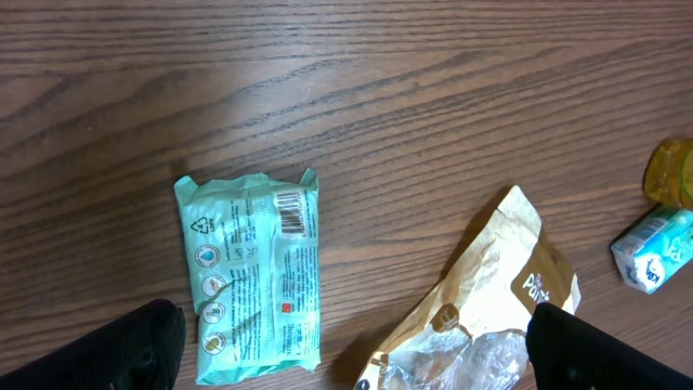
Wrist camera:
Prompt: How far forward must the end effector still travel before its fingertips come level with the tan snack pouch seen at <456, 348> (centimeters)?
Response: Around 11.2cm to go.

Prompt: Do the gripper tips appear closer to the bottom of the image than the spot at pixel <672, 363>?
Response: No.

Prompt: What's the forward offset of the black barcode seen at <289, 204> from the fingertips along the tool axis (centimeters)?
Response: Approximately 10.7cm.

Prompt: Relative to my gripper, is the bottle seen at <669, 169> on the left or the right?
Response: Going by the photo, right.

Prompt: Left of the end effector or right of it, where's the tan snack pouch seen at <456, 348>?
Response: Looks like right.

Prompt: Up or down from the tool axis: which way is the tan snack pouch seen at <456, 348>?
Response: For pointing at the tan snack pouch seen at <456, 348>, the required vertical shift in the gripper's own frame is down.

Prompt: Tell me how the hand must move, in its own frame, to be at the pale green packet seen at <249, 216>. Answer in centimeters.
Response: You'd move 5.3cm to the left, 2.2cm down and 9.7cm forward.

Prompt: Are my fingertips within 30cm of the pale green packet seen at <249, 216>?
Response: yes

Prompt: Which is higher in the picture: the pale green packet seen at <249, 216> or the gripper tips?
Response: In the picture, the pale green packet seen at <249, 216> appears higher than the gripper tips.

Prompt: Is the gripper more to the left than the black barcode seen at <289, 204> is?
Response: no

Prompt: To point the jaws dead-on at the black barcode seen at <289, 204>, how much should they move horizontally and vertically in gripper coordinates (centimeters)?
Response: The alignment correction needed for the black barcode seen at <289, 204> in the tool frame is 3.2cm to the left and 2.0cm down.

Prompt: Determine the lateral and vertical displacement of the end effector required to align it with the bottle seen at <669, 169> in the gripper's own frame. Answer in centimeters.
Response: To center the bottle seen at <669, 169> on the tool axis, the gripper moves 28.2cm to the right and 4.1cm down.

